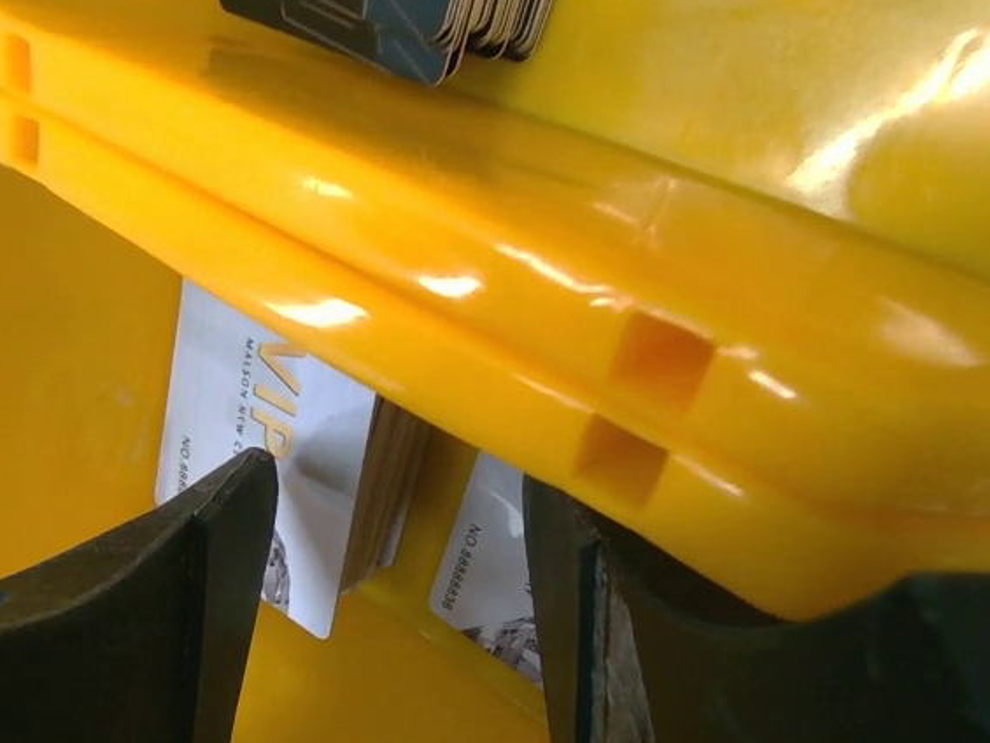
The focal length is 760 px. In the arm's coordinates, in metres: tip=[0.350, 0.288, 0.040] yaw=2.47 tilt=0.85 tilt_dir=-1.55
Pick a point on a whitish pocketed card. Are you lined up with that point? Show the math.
Whitish pocketed card: at (260, 396)
Spot straight below the gripper: (394, 467)
Offset right in the image ~ -0.027 m
Offset up in the image ~ 0.012 m
Image right, in the arm's axes = (cos(yaw), sin(yaw)) = (cos(2.47), sin(2.47)) = (-0.783, 0.622)
Image up, in the arm's axes = (-sin(yaw), cos(yaw)) = (-0.622, -0.783)
Move = offset right * image right + offset up * image up = -0.027 * (-0.783, 0.622) + 0.012 * (-0.622, -0.783) = (0.014, -0.026) m
Goal = tip + move = (0.350, 0.288) + (0.014, -0.026) = (0.364, 0.262) m
Distance to move = sqrt(0.014**2 + (-0.026)**2) = 0.030 m
Lined up (within 0.02 m)? 0.030 >= 0.02, so no
